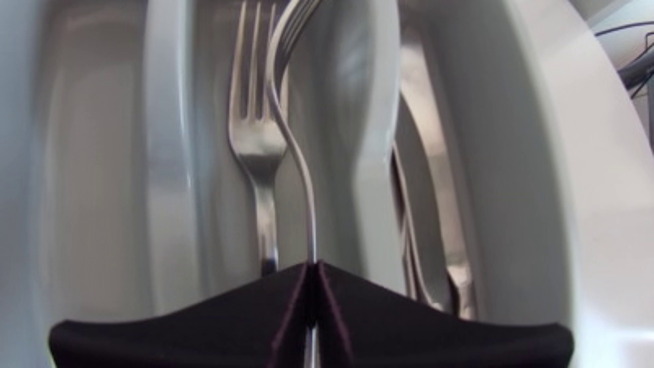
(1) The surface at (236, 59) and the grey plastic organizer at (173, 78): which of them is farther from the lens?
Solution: My answer is the surface at (236, 59).
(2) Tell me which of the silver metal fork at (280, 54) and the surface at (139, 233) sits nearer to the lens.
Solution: I'd say the surface at (139, 233).
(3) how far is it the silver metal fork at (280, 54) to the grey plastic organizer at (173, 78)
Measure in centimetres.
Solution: Roughly 5.6 centimetres.
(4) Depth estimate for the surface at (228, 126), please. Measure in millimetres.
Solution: The surface at (228, 126) sits about 131 millimetres away.
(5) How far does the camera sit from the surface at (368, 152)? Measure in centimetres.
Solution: Approximately 11.7 centimetres.
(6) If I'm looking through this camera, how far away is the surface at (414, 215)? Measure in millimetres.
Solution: Roughly 148 millimetres.
